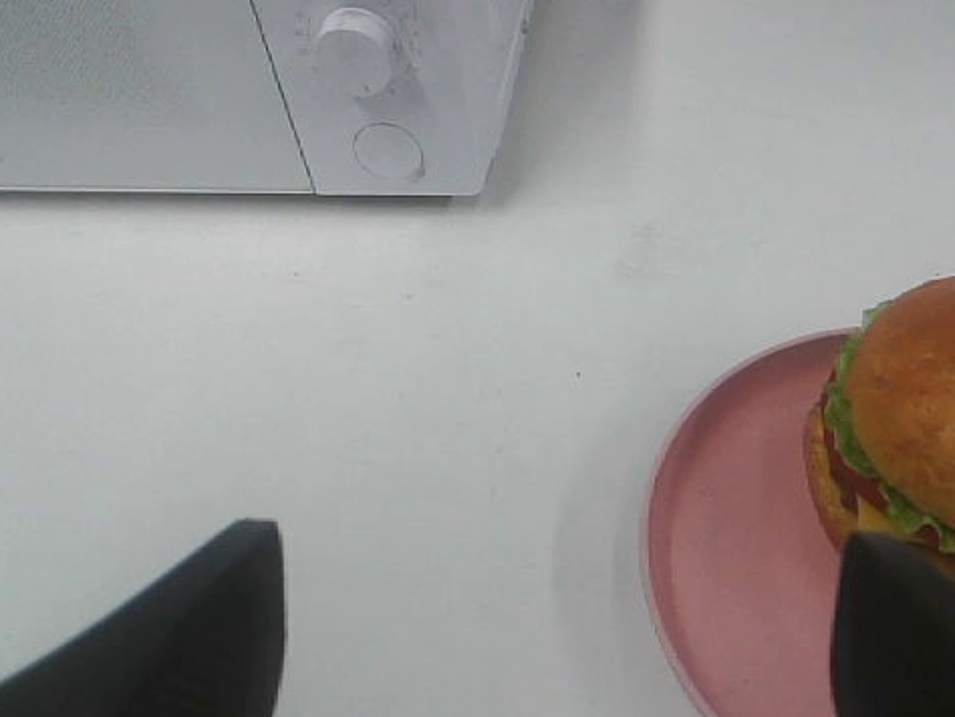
Prompt: Tell me the gap between the fingertips and the pink plate at (x=732, y=577). Report lengths in millimeters.
Response: 274 millimeters.

